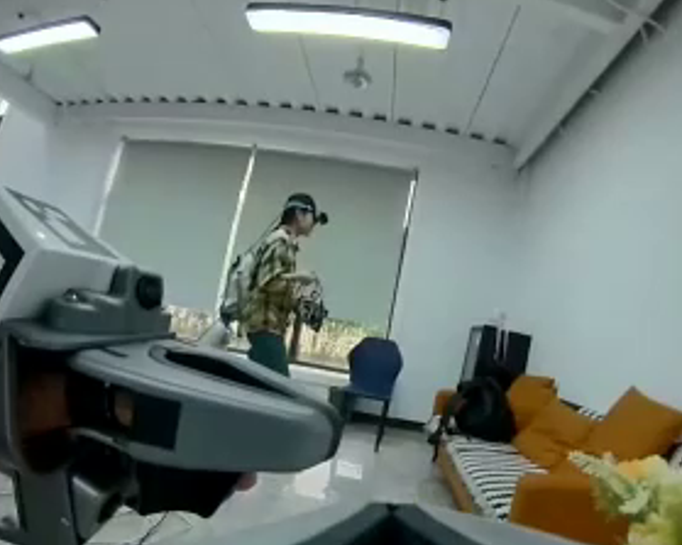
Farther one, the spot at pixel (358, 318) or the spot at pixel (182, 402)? The spot at pixel (358, 318).
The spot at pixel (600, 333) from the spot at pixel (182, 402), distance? 2.17m.
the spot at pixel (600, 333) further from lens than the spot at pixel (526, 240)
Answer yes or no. No.
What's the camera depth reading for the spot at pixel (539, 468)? 1.37m.
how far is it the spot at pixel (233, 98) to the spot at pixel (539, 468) 4.25m.
